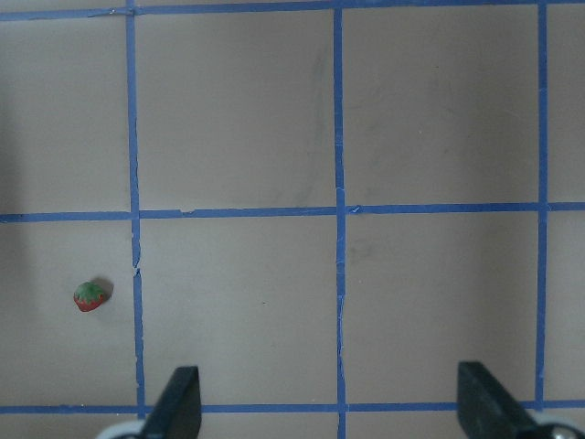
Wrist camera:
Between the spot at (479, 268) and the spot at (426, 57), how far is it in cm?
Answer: roughly 25 cm
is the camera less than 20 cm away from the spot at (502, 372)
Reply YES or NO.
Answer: NO.
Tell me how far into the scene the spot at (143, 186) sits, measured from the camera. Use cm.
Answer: The spot at (143, 186) sits about 50 cm away.
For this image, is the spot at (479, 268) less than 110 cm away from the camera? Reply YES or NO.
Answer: YES.
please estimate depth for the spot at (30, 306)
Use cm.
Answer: It's roughly 51 cm from the lens.
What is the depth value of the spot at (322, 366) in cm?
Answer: Around 51 cm.
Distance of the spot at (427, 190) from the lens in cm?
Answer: Depth: 50 cm.
